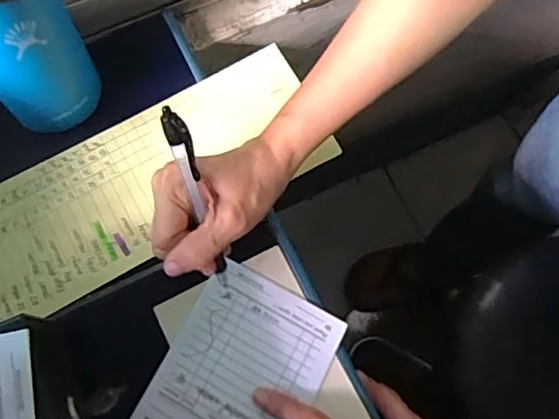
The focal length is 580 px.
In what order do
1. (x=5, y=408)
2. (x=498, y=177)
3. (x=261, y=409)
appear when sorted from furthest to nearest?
(x=498, y=177), (x=261, y=409), (x=5, y=408)

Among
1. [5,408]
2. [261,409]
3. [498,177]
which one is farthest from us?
[498,177]

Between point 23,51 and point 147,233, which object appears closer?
point 23,51

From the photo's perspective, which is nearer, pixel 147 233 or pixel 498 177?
pixel 147 233

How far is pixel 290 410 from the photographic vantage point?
0.391 meters

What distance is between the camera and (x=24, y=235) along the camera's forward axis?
420 mm

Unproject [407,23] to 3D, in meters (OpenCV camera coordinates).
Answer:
(0.082, -0.120, 0.369)

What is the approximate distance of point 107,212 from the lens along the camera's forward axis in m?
0.429

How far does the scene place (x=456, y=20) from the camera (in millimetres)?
379

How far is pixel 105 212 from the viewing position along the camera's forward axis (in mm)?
429

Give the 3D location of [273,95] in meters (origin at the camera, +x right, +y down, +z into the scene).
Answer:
(-0.005, -0.093, 0.464)

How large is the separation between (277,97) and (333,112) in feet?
0.308

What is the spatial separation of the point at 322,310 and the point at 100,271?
16.1cm

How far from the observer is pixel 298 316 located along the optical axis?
1.376ft

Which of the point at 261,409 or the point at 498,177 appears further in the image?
the point at 498,177

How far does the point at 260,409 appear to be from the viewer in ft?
1.318

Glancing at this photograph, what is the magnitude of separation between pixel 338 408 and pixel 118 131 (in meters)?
0.256

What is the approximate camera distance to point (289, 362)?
41.2cm

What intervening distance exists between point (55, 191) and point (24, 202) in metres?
0.025

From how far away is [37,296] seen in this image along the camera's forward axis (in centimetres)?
41.0

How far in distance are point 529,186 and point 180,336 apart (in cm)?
58.3

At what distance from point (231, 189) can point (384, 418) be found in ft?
0.619

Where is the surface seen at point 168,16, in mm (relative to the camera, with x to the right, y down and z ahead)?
(-95, -165, 475)
